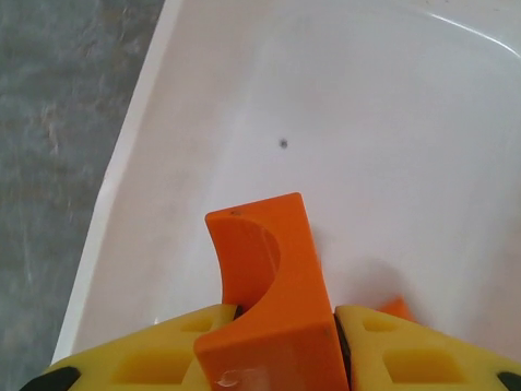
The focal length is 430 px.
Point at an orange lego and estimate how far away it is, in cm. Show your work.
Location: (272, 365)
Edge pixels: (201, 336), (330, 306)
Size in pixels = sqrt((330 - 201)**2 + (336 - 306)**2) = 132 px
Real size ~ 1.9 cm
Depth = focal length * real size / size in pixels = 430 * 1.9 / 132 = 6.2 cm
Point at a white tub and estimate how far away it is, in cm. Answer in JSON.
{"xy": [433, 54], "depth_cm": 18.2}
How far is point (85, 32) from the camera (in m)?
0.20
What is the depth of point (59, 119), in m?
0.20
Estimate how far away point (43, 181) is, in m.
0.20
